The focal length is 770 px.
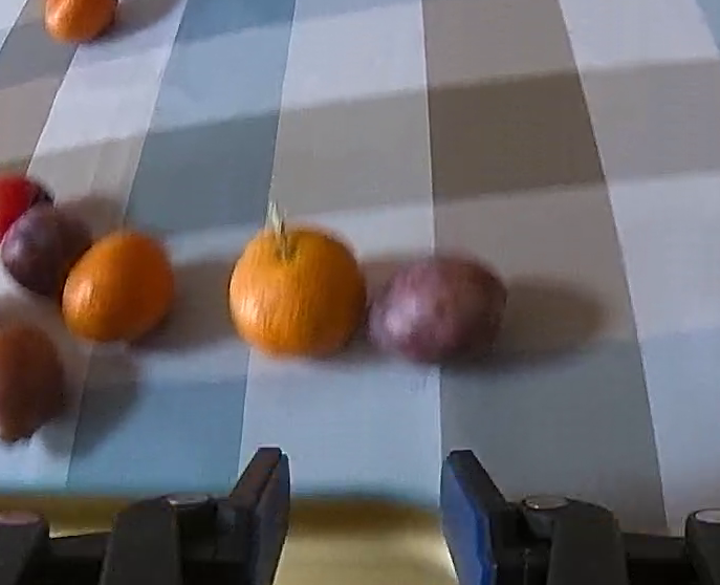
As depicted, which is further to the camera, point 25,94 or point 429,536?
point 25,94

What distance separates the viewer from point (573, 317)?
0.242 metres

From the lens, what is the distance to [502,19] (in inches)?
13.04

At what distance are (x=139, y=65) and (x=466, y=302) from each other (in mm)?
238

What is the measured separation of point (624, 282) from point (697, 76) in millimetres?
108

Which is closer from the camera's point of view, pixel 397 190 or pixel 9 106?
pixel 397 190

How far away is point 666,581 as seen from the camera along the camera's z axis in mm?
85

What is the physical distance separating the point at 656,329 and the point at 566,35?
0.149 m

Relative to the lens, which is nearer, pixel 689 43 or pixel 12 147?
pixel 689 43

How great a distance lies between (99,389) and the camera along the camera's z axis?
266mm

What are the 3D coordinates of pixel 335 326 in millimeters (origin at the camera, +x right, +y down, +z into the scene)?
(-7, 10, 237)

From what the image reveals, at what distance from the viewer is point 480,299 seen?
21.9 cm

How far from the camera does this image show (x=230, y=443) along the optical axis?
0.799ft

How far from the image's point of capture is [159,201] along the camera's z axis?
312mm

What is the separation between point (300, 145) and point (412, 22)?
0.085 metres

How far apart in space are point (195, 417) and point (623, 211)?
0.161 metres

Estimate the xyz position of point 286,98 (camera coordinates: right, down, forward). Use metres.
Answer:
(-0.032, -0.084, 0.331)

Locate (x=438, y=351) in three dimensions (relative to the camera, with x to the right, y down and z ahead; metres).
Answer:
(0.023, 0.017, 0.225)

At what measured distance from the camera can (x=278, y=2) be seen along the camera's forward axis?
1.229ft

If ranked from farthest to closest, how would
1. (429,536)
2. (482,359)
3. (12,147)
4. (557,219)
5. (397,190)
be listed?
(12,147), (397,190), (557,219), (482,359), (429,536)

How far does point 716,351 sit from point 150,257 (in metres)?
0.186

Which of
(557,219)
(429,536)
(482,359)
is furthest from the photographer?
(557,219)

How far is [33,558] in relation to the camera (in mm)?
80
